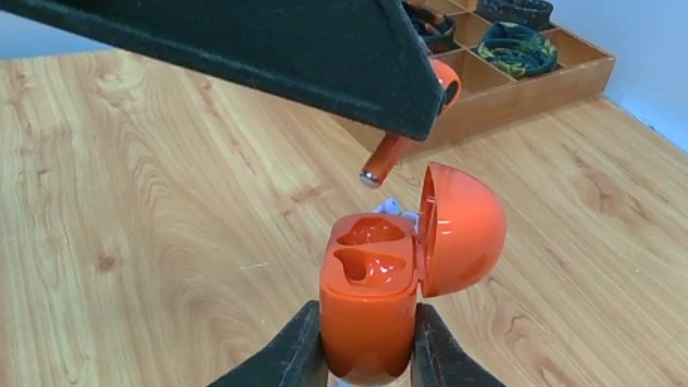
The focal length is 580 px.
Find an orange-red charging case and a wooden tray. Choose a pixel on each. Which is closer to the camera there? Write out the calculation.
Orange-red charging case: at (378, 259), depth ≈ 12.4 cm
Wooden tray: at (494, 102), depth ≈ 60.3 cm
Compare the depths: 12.4 < 60.3
Closer: orange-red charging case
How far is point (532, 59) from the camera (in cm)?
67.6
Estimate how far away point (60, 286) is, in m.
0.396
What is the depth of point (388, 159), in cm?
13.8
